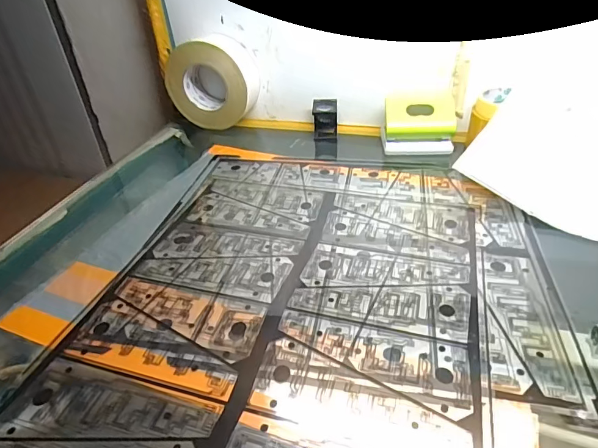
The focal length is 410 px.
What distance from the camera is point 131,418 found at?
29.2 centimetres

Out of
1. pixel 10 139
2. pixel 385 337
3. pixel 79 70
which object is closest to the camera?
pixel 385 337

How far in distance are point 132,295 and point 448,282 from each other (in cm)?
29.9

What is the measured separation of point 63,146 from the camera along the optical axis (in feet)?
3.652

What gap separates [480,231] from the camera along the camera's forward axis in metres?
0.443

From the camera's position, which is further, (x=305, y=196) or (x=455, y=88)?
(x=455, y=88)

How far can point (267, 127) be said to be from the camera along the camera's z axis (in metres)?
0.738

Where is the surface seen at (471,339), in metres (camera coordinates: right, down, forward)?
(0.139, 0.093, 0.329)

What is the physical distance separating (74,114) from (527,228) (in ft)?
3.619

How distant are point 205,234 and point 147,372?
17.8cm

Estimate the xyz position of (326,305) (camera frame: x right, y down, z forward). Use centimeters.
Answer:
(2.5, 7.3, 36.8)

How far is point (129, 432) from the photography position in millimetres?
284

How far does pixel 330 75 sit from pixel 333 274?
40.6 centimetres

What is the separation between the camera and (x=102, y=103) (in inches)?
35.99

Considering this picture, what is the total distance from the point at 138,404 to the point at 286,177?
13.57 inches

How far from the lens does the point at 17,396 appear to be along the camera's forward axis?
31.5cm

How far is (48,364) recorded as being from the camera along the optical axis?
334 millimetres

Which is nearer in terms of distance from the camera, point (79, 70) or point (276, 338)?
point (276, 338)

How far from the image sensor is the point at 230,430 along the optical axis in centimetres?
28.1

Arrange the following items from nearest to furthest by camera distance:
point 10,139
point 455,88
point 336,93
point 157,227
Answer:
1. point 157,227
2. point 455,88
3. point 336,93
4. point 10,139

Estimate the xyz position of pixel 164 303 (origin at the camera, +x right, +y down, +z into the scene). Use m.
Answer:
(-0.125, 0.074, 0.382)

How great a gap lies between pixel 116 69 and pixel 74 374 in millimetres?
726

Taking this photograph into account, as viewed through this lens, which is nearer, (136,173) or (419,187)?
(419,187)
